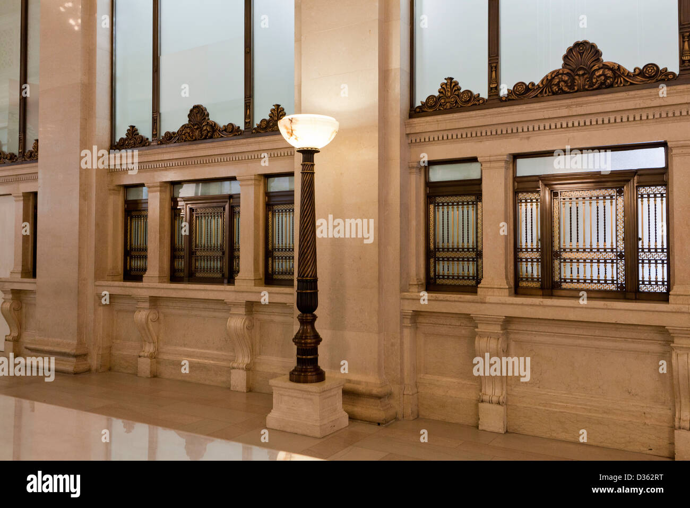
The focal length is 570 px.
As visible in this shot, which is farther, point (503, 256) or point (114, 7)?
point (114, 7)

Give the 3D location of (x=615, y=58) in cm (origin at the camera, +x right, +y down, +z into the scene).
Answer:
(254, -184, 538)

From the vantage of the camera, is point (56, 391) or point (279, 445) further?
point (56, 391)

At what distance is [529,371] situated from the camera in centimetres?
574

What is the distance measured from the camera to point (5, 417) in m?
5.14

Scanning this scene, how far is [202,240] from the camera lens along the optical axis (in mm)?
8023

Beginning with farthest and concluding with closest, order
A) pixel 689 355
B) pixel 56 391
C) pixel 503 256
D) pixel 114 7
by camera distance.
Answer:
1. pixel 114 7
2. pixel 56 391
3. pixel 503 256
4. pixel 689 355

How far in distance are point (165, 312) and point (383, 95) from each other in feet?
14.5

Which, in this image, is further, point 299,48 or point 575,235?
point 299,48

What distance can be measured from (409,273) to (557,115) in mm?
2189

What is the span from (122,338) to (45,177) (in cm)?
272

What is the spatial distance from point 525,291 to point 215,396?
12.9 ft

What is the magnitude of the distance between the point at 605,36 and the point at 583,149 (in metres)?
1.07

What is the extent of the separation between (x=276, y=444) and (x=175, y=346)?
3.46 metres

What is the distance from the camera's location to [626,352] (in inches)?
208

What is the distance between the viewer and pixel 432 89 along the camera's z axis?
6324 millimetres

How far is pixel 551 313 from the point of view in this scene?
5.43 m

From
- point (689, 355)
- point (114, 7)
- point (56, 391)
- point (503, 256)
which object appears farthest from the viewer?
point (114, 7)

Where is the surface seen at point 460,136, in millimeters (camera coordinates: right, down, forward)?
(1223, -1234, 6035)

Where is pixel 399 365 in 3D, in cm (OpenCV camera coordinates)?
(59, 119, 613)

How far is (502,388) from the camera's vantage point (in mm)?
5746

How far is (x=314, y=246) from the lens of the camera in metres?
5.76

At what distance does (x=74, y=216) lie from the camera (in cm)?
844
